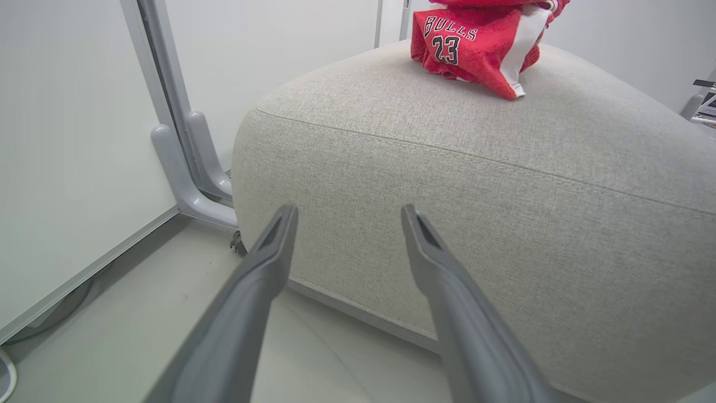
Give me the range from the camera to pixel x=475, y=72.
Estimated at 10.5 inches.
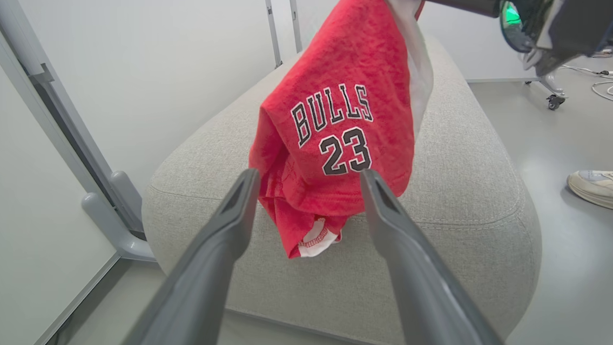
Give me the range from the camera to the jersey @ x=344, y=124.
Estimated at 6.8 inches.
